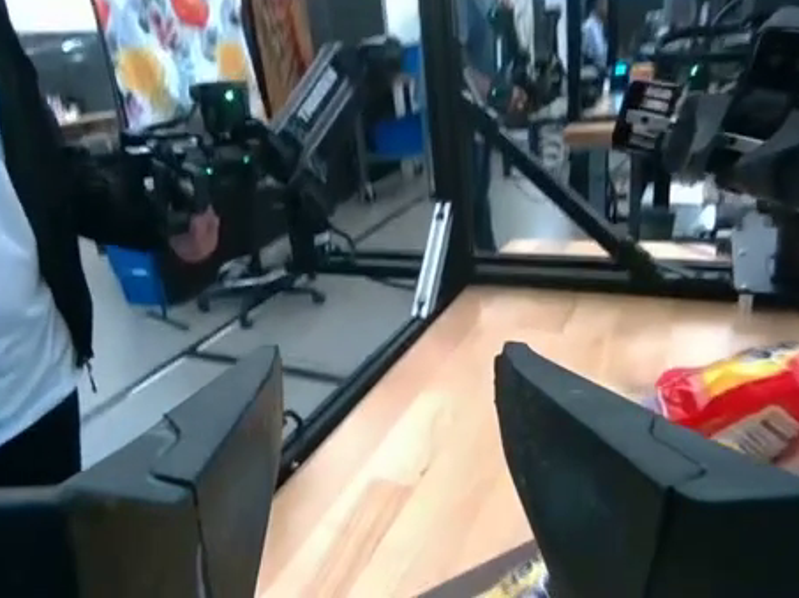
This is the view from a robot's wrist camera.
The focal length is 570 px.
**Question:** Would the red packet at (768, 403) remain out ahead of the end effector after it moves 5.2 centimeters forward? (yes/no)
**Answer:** yes

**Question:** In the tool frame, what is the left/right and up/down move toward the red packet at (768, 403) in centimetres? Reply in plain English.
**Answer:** To line the gripper up with the red packet at (768, 403), it should move 17.0 centimeters to the right and 7.7 centimeters down.

